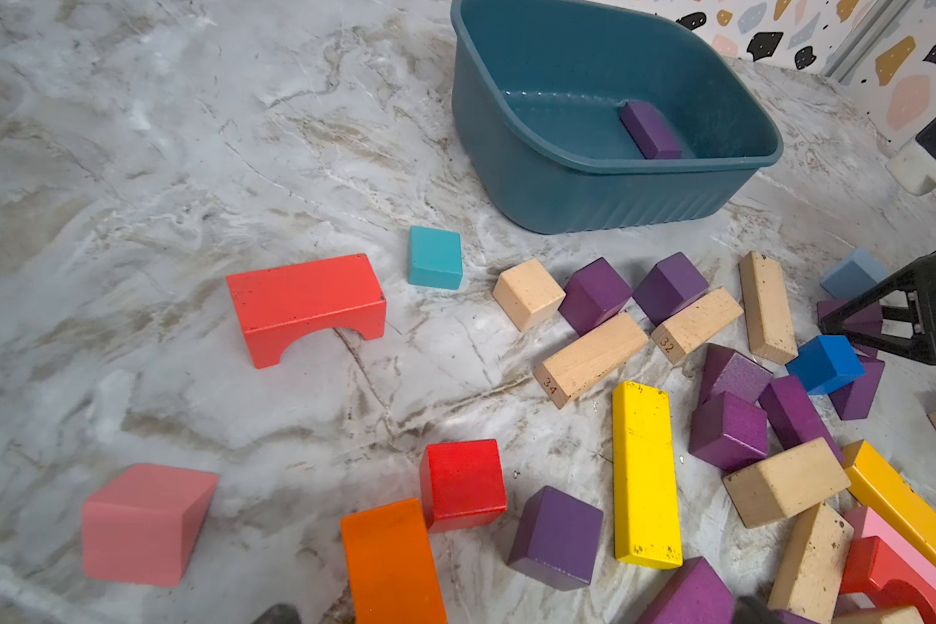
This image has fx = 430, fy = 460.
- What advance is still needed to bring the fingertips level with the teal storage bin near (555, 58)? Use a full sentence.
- Along the gripper's pointing direction, the teal storage bin near (555, 58) lies ahead of the fingertips by 0.348 metres.
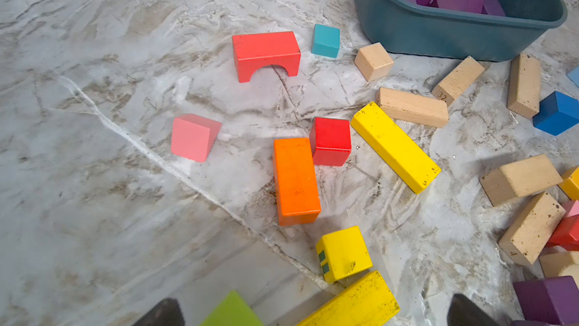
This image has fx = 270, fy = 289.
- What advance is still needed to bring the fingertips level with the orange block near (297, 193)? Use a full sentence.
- Along the gripper's pointing direction, the orange block near (297, 193) lies ahead of the fingertips by 0.094 metres.
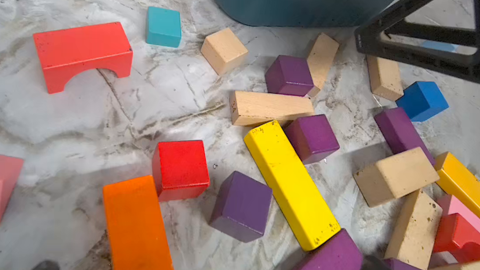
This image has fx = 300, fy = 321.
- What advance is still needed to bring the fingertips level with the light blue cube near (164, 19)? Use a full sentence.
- Along the gripper's pointing direction, the light blue cube near (164, 19) lies ahead of the fingertips by 0.191 metres.
